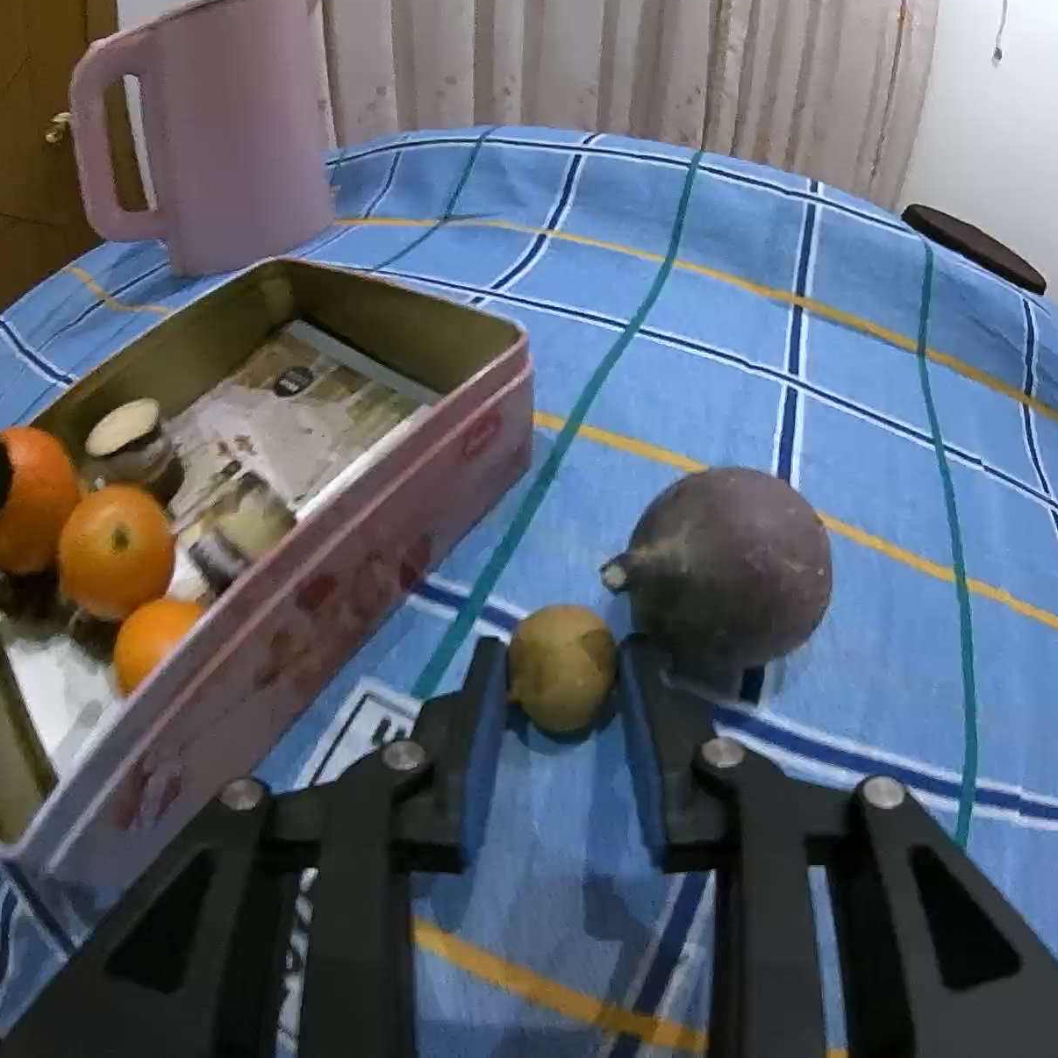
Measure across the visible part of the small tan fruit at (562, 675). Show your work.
Physical size ≈ 3.0 cm
Edges: (562, 604), (562, 735)
Size in the image = 735 − 604 = 131 px
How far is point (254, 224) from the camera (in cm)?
28.8
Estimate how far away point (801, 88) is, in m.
1.138
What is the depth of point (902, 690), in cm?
12.7
